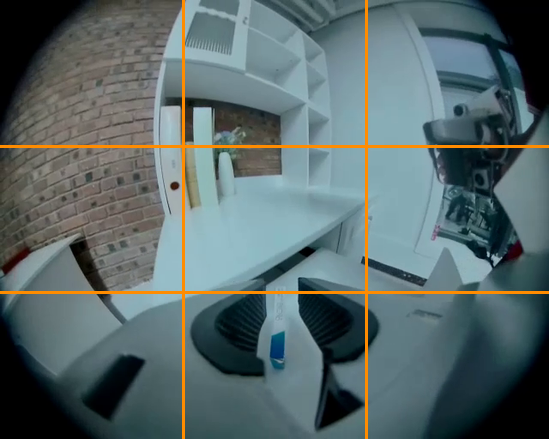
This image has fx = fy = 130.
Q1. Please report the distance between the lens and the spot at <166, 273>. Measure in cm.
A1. 12.7

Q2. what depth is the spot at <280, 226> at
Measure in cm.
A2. 25.0

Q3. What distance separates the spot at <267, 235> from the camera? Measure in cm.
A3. 21.9

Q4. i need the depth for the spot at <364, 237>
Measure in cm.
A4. 69.5

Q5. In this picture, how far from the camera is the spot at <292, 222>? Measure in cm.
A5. 26.6

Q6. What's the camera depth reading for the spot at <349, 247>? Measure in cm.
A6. 44.2

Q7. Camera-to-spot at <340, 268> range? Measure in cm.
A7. 29.0

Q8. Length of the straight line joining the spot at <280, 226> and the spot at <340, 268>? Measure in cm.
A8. 18.9

